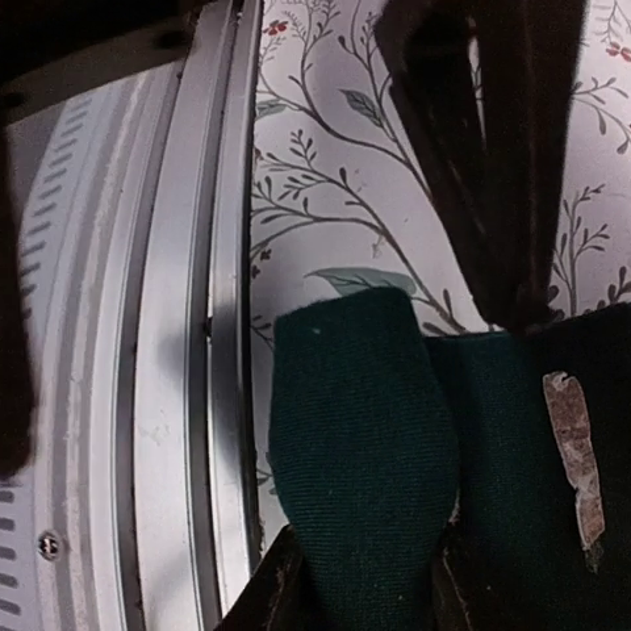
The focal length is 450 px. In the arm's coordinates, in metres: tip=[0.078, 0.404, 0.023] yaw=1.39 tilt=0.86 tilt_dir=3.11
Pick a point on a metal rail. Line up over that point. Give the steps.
Metal rail: pixel (191, 330)
Going straight down, the gripper lands at: (368, 542)
Offset right in the image ≈ -0.059 m
Offset up in the image ≈ 0.062 m
Image right, in the arm's axes = (cos(yaw), sin(yaw)) = (cos(1.39), sin(1.39)) = (0.180, 0.984)
Image up, in the arm's axes = (-sin(yaw), cos(yaw)) = (-0.984, 0.180)
Move = offset right × image right + offset up × image up = -0.059 × (0.180, 0.984) + 0.062 × (-0.984, 0.180) = (-0.072, -0.047) m
Target = tip + move = (0.078, 0.404) + (-0.072, -0.047) = (0.006, 0.357) m
Distance to move = √((-0.072)² + (-0.047)²) = 0.086 m
Lined up to begin with (within 0.02 m)? 0.086 ≥ 0.02, so no
